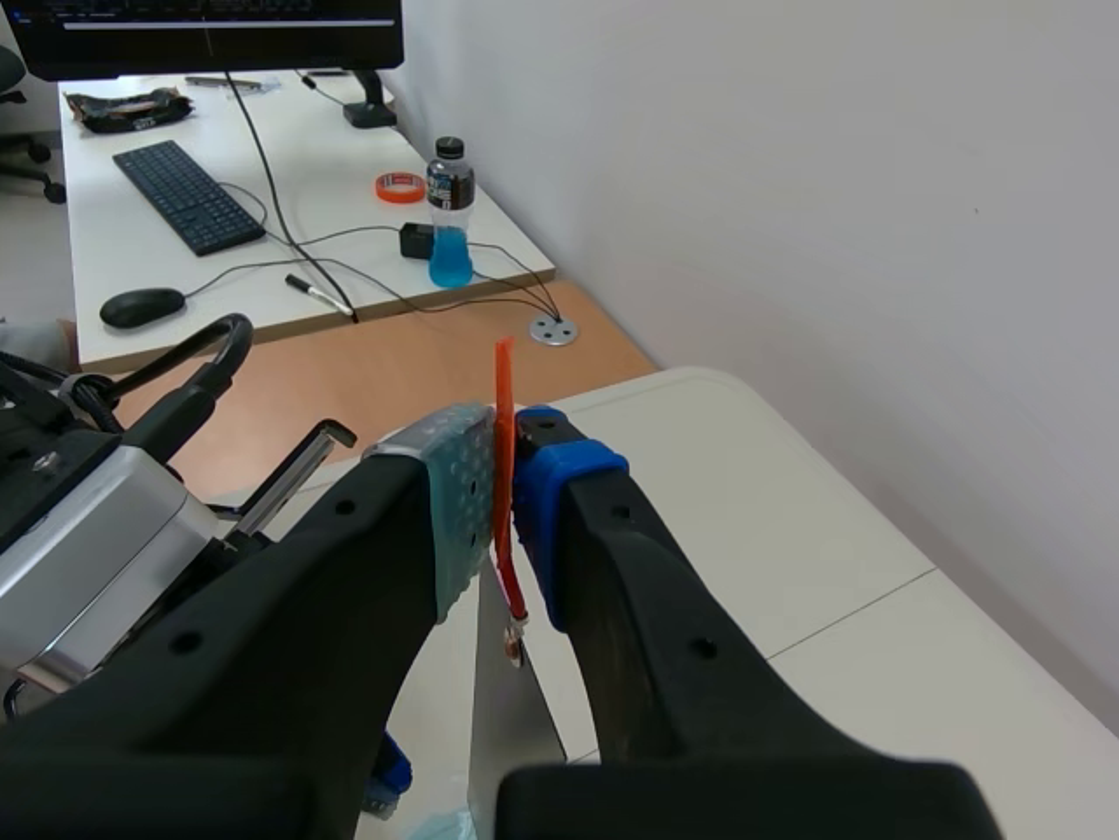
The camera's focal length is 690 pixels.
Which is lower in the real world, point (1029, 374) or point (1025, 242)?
point (1029, 374)

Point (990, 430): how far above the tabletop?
27 millimetres

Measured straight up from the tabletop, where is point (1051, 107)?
263 millimetres

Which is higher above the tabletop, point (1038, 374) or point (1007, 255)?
point (1007, 255)

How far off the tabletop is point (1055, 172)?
227 millimetres

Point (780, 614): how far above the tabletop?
0 millimetres

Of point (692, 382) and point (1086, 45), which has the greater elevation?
point (1086, 45)

